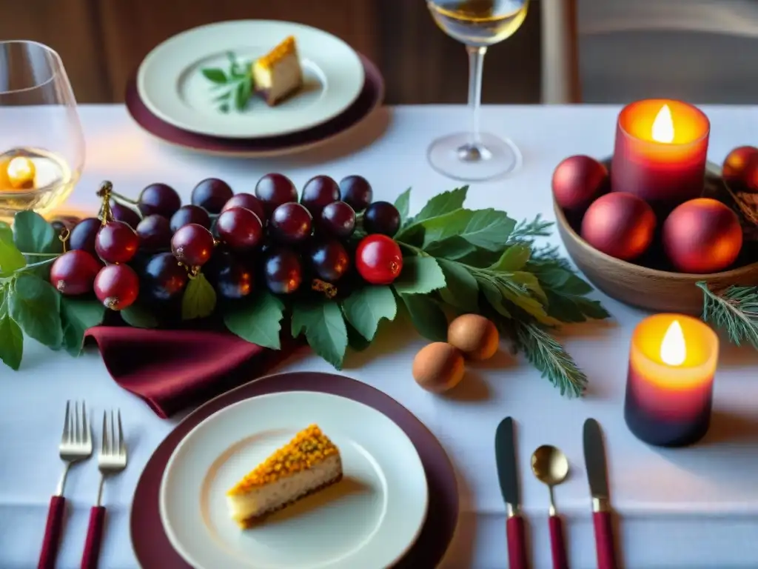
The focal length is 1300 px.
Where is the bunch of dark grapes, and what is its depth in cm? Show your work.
Location: (229, 241)
Endpoints: (53, 264), (399, 225)
Size in pixels = sqrt((399 - 53)^2 + (264 - 225)^2) = 348 px
Real size ≈ 31.7 cm
Distance from the camera = focal length * real size / size in pixels = 1300 * 31.7 / 348 = 118.4 cm
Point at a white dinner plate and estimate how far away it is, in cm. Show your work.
Location: (248, 42)
Endpoints: (137, 82), (363, 75)
Size in pixels = sqrt((363 - 137)^2 + (82 - 75)^2) = 226 px
Real size ≈ 26.5 cm
Distance from the camera = focal length * real size / size in pixels = 1300 * 26.5 / 226 = 152.4 cm
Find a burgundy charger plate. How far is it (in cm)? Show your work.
Location: (265, 142)
Endpoints: (140, 126), (381, 101)
Size in pixels = sqrt((381 - 140)^2 + (126 - 101)^2) = 242 px
Real size ≈ 27.0 cm
Distance from the camera = focal length * real size / size in pixels = 1300 * 27.0 / 242 = 145.0 cm
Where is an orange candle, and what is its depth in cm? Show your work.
Location: (671, 379)
Endpoints: (665, 444), (676, 314)
Size in pixels = sqrt((676 - 665)^2 + (444 - 314)^2) = 130 px
Real size ≈ 10.7 cm
Distance from the camera = focal length * real size / size in pixels = 1300 * 10.7 / 130 = 107.0 cm
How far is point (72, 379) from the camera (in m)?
1.161
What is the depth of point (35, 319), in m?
1.159
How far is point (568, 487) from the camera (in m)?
1.065
